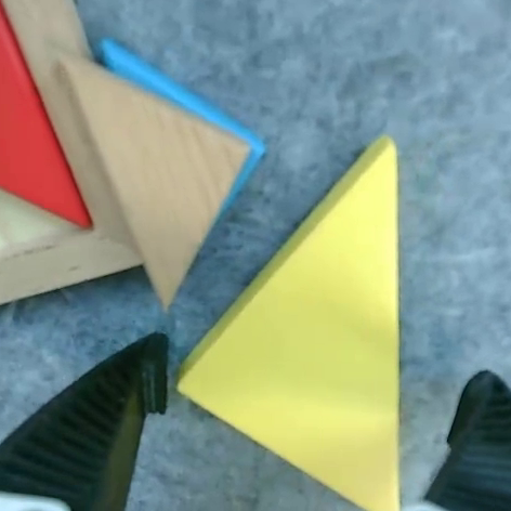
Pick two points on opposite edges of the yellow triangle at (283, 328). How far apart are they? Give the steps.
Actual size: about 3.9 cm
Endpoints: (213, 328), (397, 328)
Size in the image = 397 - 213 = 184 px
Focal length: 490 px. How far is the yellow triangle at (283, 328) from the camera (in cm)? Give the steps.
Depth = focal length * actual size / size in the image = 490 * 3.9 / 184 = 10.4 cm
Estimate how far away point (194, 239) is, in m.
0.091
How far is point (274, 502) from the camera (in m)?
0.133
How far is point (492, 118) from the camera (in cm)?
9.3
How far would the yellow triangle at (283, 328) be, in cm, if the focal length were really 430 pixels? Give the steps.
Depth = focal length * actual size / size in the image = 430 * 3.9 / 184 = 9.1 cm
